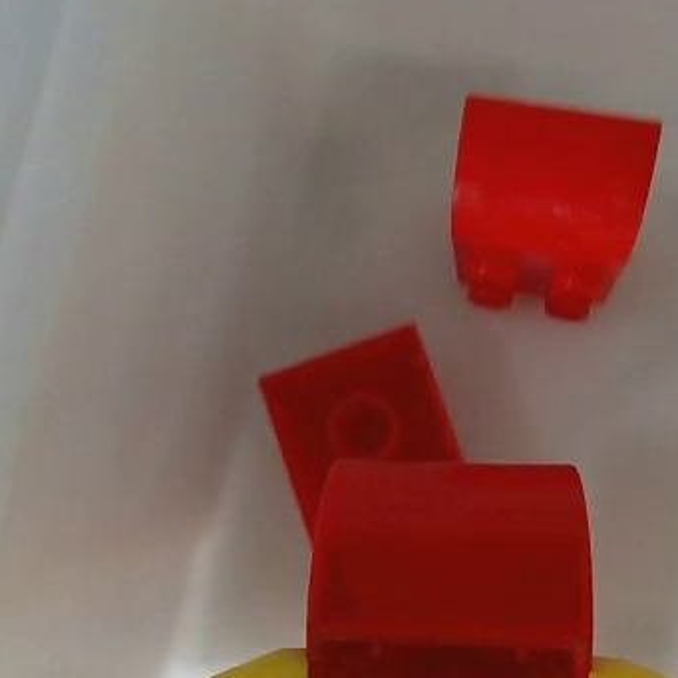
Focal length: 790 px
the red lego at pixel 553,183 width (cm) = 3.1
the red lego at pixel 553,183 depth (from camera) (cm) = 12.8
